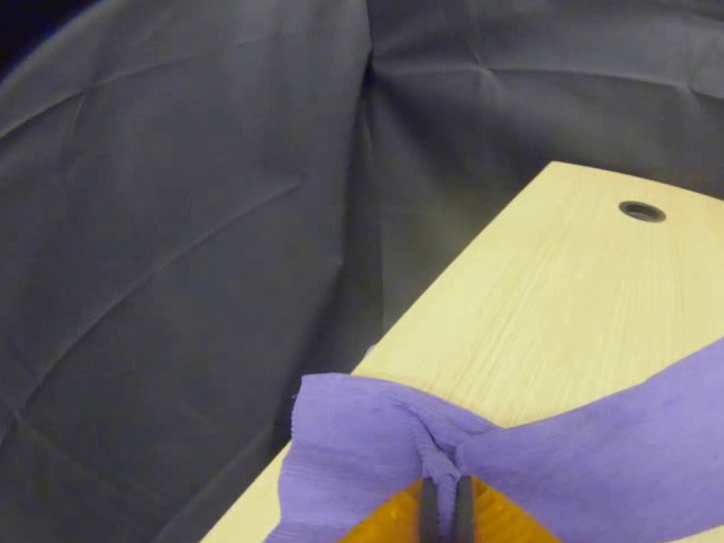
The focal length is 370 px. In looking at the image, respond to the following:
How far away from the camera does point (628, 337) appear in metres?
0.185

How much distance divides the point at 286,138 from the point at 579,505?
702 millimetres

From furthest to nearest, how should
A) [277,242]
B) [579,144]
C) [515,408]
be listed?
1. [277,242]
2. [579,144]
3. [515,408]

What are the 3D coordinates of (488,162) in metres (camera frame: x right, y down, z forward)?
(0.233, -0.251, 0.661)

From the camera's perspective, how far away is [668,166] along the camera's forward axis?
1.324ft

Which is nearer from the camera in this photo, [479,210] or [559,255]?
[559,255]

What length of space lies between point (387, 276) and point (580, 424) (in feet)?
2.712

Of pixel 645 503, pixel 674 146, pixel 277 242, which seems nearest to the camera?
pixel 645 503

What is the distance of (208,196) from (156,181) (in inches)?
3.96

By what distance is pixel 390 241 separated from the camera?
0.903 meters

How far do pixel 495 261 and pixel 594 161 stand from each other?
0.401 metres

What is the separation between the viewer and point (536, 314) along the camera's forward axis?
0.730 ft

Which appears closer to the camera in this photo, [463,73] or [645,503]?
[645,503]

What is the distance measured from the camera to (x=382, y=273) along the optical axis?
3.068 feet

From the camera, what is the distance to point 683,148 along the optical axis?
36.9 centimetres

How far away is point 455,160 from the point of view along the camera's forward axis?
0.714 metres

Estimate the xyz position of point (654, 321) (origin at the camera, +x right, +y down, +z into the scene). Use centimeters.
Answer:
(19.9, 3.1, 19.0)

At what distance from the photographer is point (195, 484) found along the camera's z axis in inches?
22.40

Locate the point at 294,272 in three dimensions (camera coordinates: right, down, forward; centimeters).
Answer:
(-13.4, -0.1, 71.9)

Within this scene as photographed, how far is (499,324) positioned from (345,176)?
0.616m

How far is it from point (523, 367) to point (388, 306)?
82.8 cm

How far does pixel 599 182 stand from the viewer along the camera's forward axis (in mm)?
431

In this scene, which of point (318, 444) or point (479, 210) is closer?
point (318, 444)
